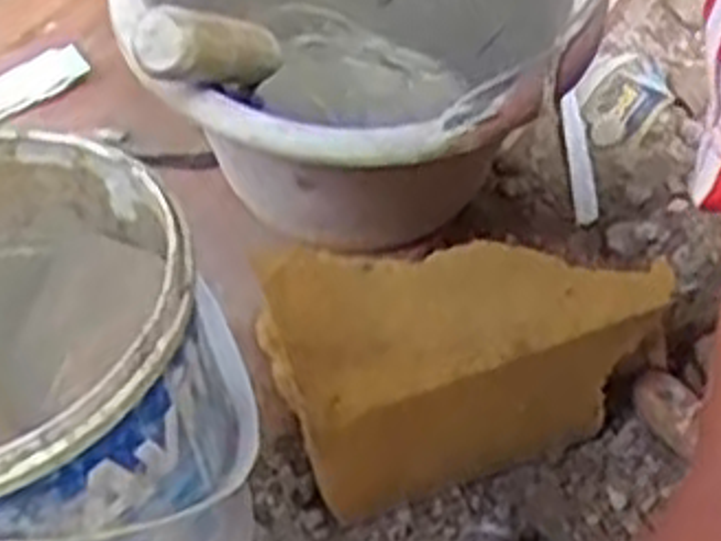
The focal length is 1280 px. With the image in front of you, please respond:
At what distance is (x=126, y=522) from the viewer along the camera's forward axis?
1.605 ft

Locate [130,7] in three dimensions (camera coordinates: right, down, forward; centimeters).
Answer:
(-11.5, -13.2, 64.2)

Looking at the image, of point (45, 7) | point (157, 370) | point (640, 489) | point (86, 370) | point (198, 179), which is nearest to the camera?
point (157, 370)

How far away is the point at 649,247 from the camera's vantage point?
0.72 m

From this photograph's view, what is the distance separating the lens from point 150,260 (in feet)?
1.75

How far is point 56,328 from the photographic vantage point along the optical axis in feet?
1.85

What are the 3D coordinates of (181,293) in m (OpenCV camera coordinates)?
(-0.066, 0.008, 0.479)

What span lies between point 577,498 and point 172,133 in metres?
0.36

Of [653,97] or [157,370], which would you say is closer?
[157,370]

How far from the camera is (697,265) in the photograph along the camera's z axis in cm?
70.4

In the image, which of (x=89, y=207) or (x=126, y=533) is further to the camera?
(x=89, y=207)

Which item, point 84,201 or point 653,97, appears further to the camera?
point 653,97

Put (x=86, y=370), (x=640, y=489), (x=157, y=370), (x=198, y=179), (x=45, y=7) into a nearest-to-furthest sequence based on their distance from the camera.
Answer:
(x=157, y=370), (x=86, y=370), (x=640, y=489), (x=198, y=179), (x=45, y=7)

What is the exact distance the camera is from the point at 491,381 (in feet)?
1.92

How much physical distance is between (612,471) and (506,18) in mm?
270

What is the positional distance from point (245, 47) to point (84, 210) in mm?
113

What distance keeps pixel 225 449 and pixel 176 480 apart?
33 mm

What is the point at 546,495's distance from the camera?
607 millimetres

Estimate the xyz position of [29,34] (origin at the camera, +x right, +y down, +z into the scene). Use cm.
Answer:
(-22.4, -16.0, 87.0)

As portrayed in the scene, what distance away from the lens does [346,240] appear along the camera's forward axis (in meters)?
0.72

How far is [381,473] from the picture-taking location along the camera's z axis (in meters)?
0.61

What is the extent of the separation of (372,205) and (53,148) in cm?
21.6

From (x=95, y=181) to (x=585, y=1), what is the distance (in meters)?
0.27
